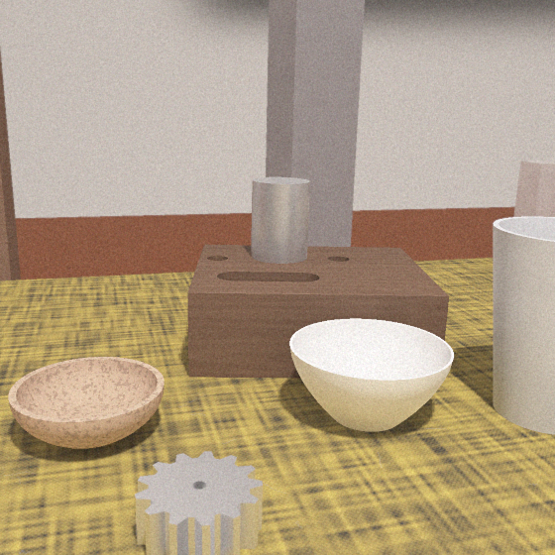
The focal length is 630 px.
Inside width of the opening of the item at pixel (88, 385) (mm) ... 73
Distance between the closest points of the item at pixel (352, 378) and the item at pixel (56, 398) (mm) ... 72
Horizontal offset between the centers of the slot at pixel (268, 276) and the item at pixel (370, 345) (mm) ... 107
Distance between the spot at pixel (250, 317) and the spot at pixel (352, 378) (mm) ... 107
